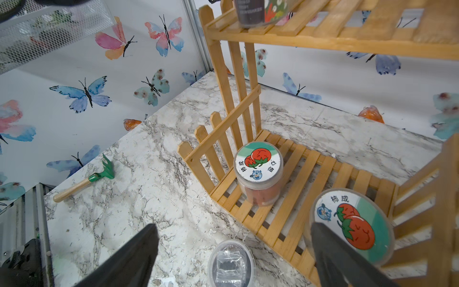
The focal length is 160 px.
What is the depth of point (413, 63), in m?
0.31
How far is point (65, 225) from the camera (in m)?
0.40
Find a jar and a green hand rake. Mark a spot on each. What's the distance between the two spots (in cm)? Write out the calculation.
Jar: at (259, 160), depth ≈ 27.0 cm
Green hand rake: at (109, 172), depth ≈ 44.9 cm
Difference across the image ≈ 39.2 cm
Depth difference = 44.9 - 27.0 = 17.9 cm
Distance = √(difference across the image² + depth difference²) = √(39.2² + 17.9²) = 43.1 cm
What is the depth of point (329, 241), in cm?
8.1
